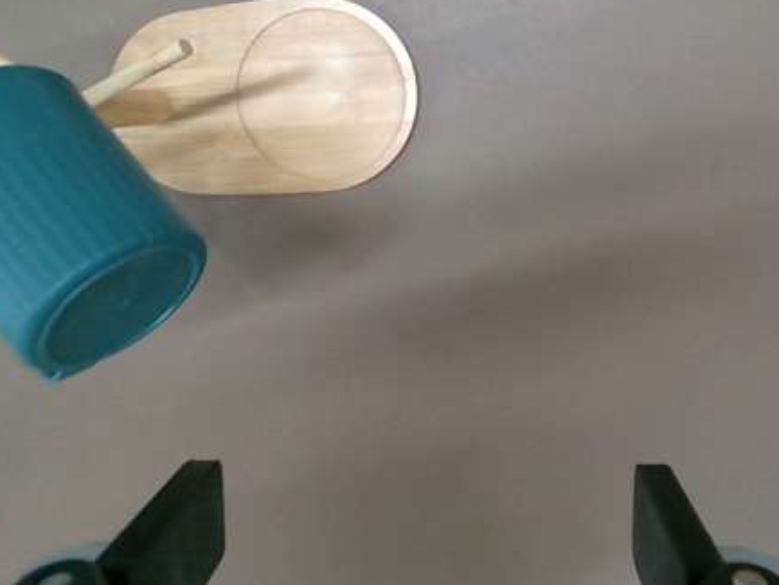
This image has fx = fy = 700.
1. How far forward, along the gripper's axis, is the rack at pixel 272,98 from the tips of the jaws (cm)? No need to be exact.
Roughly 34 cm.
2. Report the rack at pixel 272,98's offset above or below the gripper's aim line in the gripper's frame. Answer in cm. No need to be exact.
It's 11 cm up.
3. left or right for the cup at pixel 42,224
Left.
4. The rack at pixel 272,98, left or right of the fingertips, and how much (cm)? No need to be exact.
Approximately 13 cm to the left.
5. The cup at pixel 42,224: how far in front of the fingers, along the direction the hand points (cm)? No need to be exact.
Estimated 8 cm.
